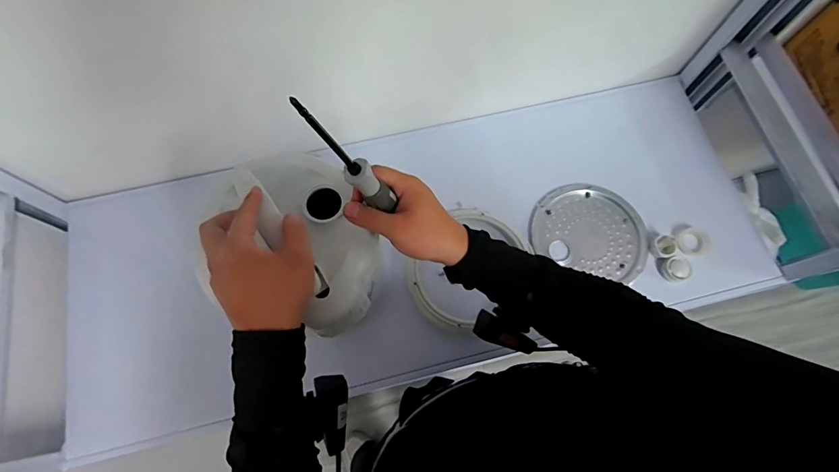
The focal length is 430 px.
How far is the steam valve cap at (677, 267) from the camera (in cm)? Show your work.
Edge pixels: (658, 268), (692, 269)
Physical size: about 5.3 cm
Size in pixels = sqrt((692 - 658)^2 + (269 - 268)^2) = 34 px
Depth = focal length * physical size / size in pixels = 430 * 5.3 / 34 = 67.0 cm
